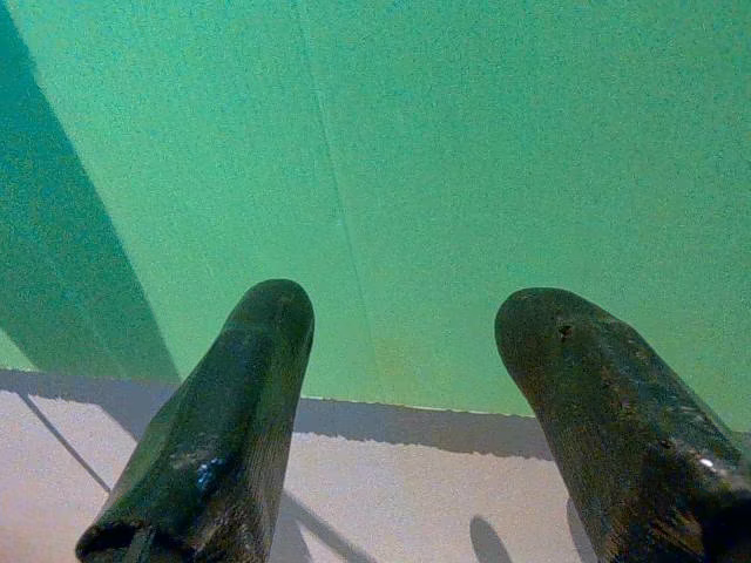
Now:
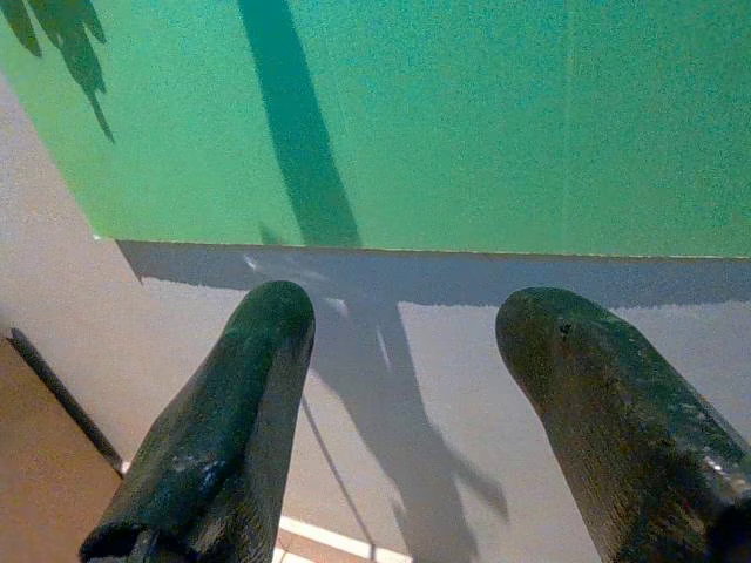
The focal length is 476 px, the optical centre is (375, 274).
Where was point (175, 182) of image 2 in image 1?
out of view
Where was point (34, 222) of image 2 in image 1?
out of view
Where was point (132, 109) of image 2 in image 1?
out of view
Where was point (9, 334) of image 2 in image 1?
out of view
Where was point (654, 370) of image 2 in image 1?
on the gripper
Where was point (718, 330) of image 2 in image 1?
out of view
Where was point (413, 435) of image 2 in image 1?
out of view
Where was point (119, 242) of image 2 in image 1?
out of view
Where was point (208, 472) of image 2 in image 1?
on the gripper
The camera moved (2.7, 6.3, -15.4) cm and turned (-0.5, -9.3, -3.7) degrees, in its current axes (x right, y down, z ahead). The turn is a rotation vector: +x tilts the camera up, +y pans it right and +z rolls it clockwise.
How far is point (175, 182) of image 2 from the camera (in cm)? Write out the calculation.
Match in image 1: out of view, so can't triangulate
Depth ≈ 36.5 cm
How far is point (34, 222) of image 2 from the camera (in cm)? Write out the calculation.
Match in image 1: out of view, so can't triangulate
Depth ≈ 50.9 cm
